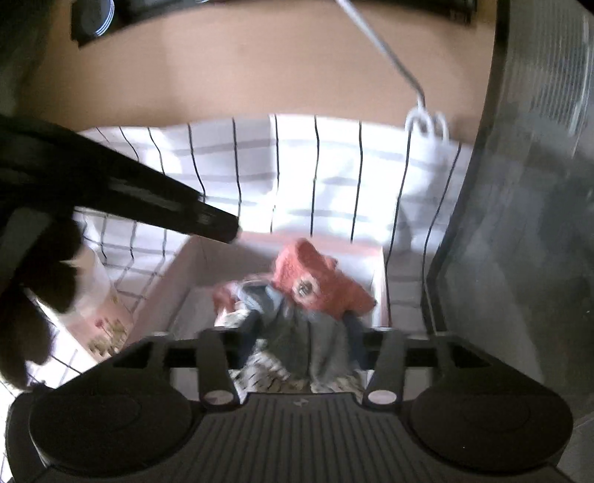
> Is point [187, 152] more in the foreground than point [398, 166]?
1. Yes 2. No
2. No
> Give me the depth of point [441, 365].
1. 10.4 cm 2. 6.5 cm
2. 6.5 cm
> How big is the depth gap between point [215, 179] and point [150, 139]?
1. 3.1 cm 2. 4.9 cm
2. 4.9 cm
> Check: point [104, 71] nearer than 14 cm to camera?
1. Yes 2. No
2. No
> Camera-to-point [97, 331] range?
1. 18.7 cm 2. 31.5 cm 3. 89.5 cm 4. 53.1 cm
1. 18.7 cm
